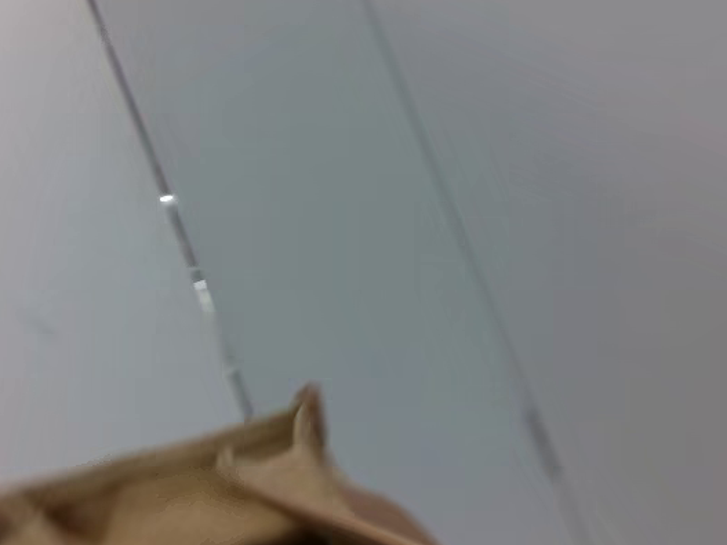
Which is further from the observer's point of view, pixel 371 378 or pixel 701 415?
pixel 371 378

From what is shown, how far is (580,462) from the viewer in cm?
45.4

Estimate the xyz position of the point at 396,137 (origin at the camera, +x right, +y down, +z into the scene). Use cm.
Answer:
(1.9, -7.9, 48.7)

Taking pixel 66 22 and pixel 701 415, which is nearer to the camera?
pixel 701 415

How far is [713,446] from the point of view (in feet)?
1.33

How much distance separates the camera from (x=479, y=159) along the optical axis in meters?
0.46

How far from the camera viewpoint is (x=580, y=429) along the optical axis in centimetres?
45.0

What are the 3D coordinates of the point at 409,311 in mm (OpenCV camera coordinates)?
(27, 23, 500)

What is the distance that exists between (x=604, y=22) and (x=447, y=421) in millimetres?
237

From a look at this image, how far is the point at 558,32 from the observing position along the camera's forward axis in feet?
1.36

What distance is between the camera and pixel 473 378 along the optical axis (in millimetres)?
483

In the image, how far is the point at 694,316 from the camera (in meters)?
0.40

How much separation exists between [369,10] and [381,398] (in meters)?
0.23

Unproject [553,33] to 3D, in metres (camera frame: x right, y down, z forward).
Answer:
(0.093, -0.117, 0.415)

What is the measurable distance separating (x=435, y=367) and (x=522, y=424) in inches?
2.34

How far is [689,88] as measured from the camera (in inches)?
14.92

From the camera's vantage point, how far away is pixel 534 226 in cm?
44.2

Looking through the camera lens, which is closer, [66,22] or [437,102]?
[437,102]

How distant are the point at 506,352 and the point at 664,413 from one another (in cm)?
8.8

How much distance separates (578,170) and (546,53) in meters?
0.06

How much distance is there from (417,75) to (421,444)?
8.63 inches
